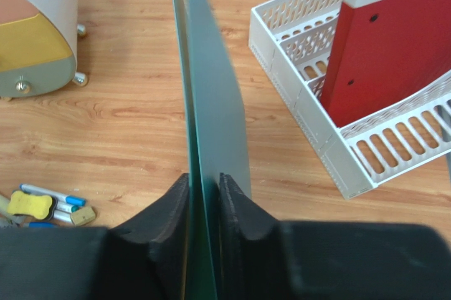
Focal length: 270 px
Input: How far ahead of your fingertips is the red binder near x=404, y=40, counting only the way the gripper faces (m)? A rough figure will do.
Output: 0.21
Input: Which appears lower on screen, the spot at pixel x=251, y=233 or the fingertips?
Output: the spot at pixel x=251, y=233
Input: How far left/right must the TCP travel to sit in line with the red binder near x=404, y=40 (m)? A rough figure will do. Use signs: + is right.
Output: 0.23
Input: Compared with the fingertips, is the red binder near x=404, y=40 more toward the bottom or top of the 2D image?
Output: top
